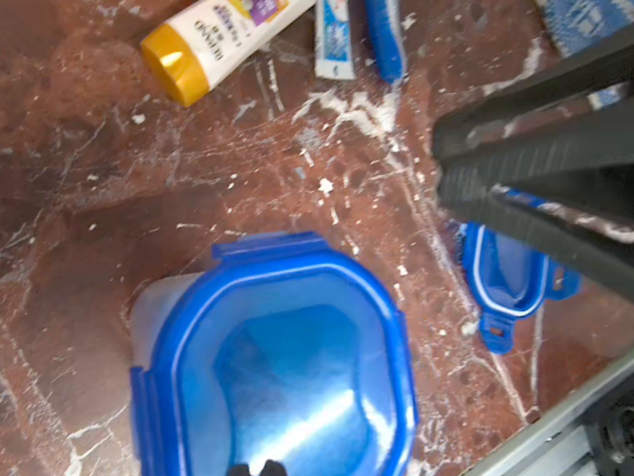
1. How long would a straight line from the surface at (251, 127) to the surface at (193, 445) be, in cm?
20.9 centimeters
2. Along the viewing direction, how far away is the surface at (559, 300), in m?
0.415 meters
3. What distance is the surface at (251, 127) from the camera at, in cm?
28.5 centimeters
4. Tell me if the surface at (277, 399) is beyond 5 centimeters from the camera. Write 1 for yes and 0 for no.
1
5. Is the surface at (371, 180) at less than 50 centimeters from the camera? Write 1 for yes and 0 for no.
1
